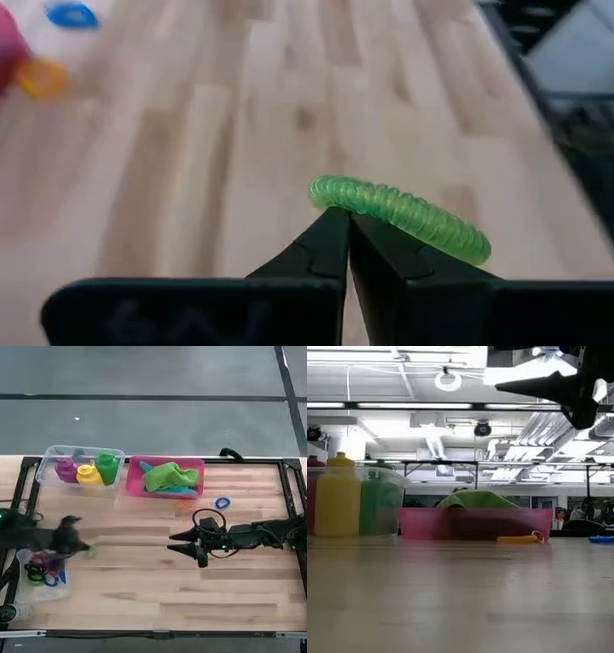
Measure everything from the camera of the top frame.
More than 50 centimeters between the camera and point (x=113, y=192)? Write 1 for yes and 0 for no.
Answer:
0
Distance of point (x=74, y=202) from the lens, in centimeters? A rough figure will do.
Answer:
Looks like 25 centimeters.
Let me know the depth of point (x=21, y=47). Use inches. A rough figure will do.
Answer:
Its depth is about 12 inches.
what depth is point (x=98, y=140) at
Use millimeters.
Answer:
280 millimeters from the camera.
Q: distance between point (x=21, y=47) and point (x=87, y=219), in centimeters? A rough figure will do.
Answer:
Roughly 20 centimeters in a straight line.
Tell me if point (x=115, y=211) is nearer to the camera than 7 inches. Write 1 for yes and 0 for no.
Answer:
0
